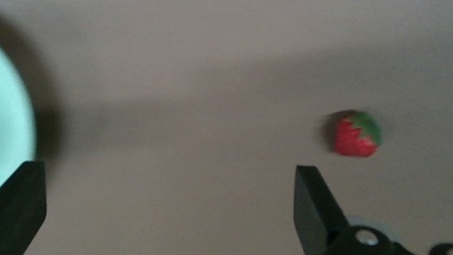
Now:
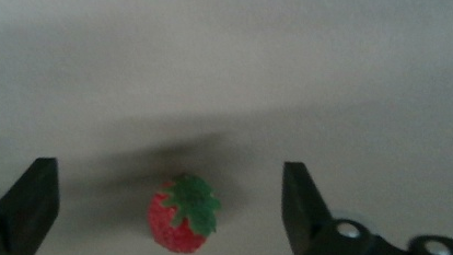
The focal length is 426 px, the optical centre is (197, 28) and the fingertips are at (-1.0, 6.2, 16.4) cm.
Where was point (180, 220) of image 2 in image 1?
[367, 136]
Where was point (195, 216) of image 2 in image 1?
[373, 133]
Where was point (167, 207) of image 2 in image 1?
[355, 128]
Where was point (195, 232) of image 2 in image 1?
[374, 143]
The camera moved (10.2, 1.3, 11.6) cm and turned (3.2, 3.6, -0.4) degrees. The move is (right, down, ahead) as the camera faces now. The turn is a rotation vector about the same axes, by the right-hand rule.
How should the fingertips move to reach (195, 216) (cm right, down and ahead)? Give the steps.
In image 1: (373, 133)
Lens distortion: small
Without the rotation = (373, 133) rotated by (-3.2, -3.6, 0.4) degrees = (344, 157)
Shift in x = 344 - 195 = 149 px
Pixels from centre = 344 - 197 = 147 px
Depth = (focal length * move right - pixels from centre * move ahead) / shift = (426 * 10.2 - 147 * 11.6) / 149 = (4345.2 - 1705.2) / 149 = 2640 / 149 = 17.7 cm
Right of the camera = (x - centre x) * depth / focal length = (195 - 197) * 17.7 / 426 = -0.1 cm
Down from the camera = (y - centre y) * depth / focal length = (216 - 28) * 17.7 / 426 = 7.8 cm
Offset = (right, down, depth) - fingertips = (-0.1, 7.8, 17.7) - (-1.0, 6.2, 16.4) = (0.9, 1.6, 1.3) cm
Would closing now pinch that exact spot? maybe
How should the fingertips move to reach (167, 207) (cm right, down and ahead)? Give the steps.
In image 1: (355, 128)
Lens distortion: small
Without the rotation = (355, 128) rotated by (-3.2, -3.6, 0.4) degrees = (326, 152)
Shift in x = 326 - 167 = 159 px
Pixels from centre = 326 - 197 = 129 px
Depth = (focal length * move right - pixels from centre * move ahead) / shift = (426 * 10.2 - 129 * 11.6) / 159 = (4345.2 - 1496.4) / 159 = 2848.8 / 159 = 17.9 cm
Right of the camera = (x - centre x) * depth / focal length = (167 - 197) * 17.9 / 426 = -1.3 cm
Down from the camera = (y - centre y) * depth / focal length = (207 - 28) * 17.9 / 426 = 7.5 cm
Offset = (right, down, depth) - fingertips = (-1.3, 7.5, 17.9) - (-1.0, 6.2, 16.4) = (-0.3, 1.3, 1.5) cm
Would closing now pinch that exact spot? maybe
